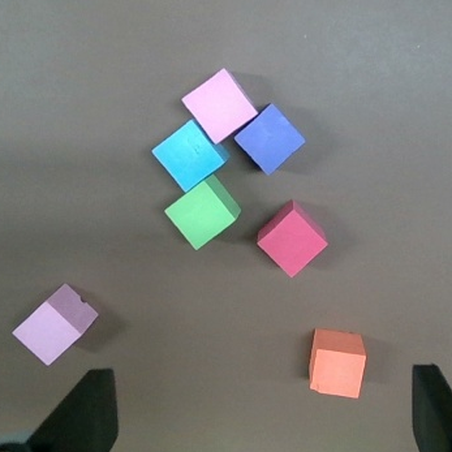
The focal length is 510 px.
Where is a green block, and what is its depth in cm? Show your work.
Pixel: (207, 207)
Edge pixels: (179, 231), (229, 192)
Span in the image = √((229 - 179)² + (231 - 192)²) = 63 px
Actual span ≈ 7.4 cm
Depth = focal length × actual span / span in the image = 510 × 7.4 / 63 = 59.9 cm
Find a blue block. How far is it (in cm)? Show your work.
Pixel: (186, 154)
Edge pixels: (174, 133), (208, 175)
Span in the image = √((208 - 174)² + (175 - 133)²) = 54 px
Actual span ≈ 6.0 cm
Depth = focal length × actual span / span in the image = 510 × 6.0 / 54 = 56.7 cm
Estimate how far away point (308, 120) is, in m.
0.623
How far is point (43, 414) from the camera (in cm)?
69.0
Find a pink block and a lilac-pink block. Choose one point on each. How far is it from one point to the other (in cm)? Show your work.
Pink block: pixel (219, 103), depth ≈ 56.0 cm
Lilac-pink block: pixel (54, 327), depth ≈ 60.2 cm
Gap in the image plane ≈ 33.3 cm
Depth gap = 60.2 - 56.0 = 4.2 cm
Total distance = √(gap in the image plane² + depth gap²) = √(33.3² + 4.2²) = 33.6 cm
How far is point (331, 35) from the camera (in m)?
0.605
